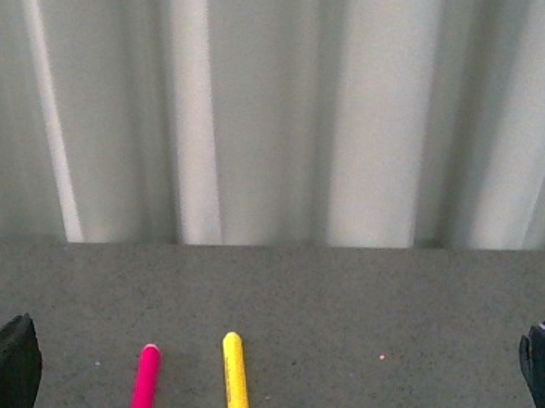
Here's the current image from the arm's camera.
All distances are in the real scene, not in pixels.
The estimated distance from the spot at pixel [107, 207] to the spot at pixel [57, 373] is 8.5 inches.
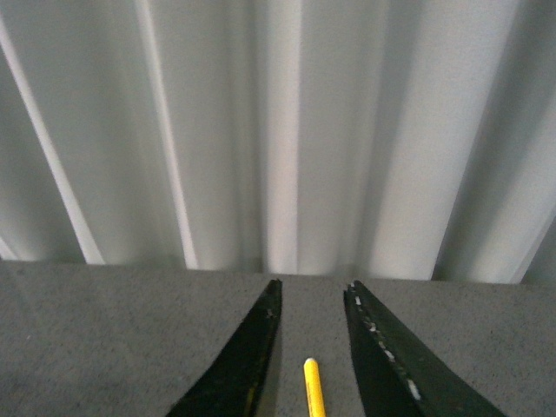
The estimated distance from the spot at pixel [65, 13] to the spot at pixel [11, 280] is 15.8 inches.
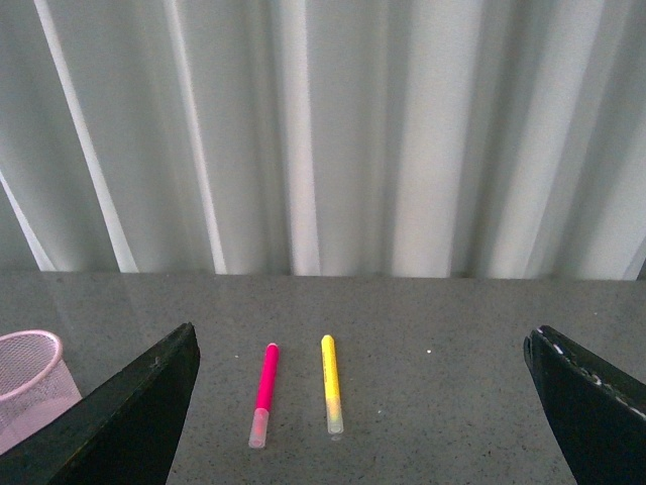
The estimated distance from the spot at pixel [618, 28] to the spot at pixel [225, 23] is 18.5 inches.
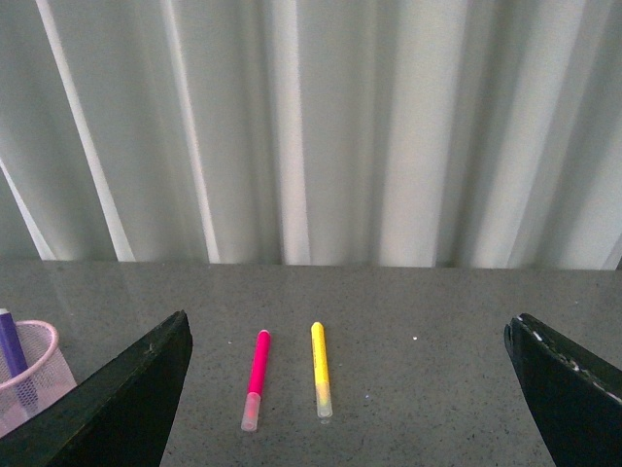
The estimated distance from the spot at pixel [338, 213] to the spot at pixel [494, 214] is 9.5 inches.
